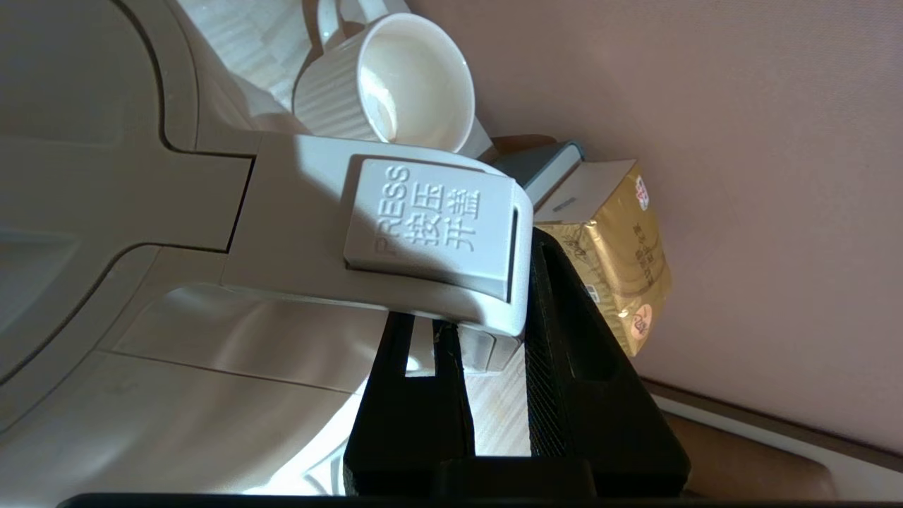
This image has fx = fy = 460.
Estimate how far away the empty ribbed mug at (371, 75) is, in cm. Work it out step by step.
Actual span ≈ 11.0 cm
Edge pixels: (305, 67), (473, 88)
Apparent span = √((473 − 305)² + (88 − 67)²) = 169 px
Depth = focal length × actual span ÷ apparent span = 460 × 11.0 ÷ 169 = 29.9 cm
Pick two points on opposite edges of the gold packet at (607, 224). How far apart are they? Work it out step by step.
Actual span ≈ 13.6 cm
Edge pixels: (571, 172), (663, 304)
Apparent span = √((663 − 571)² + (304 − 172)²) = 161 px
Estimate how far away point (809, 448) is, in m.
0.556
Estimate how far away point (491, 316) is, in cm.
8.7
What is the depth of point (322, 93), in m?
0.276
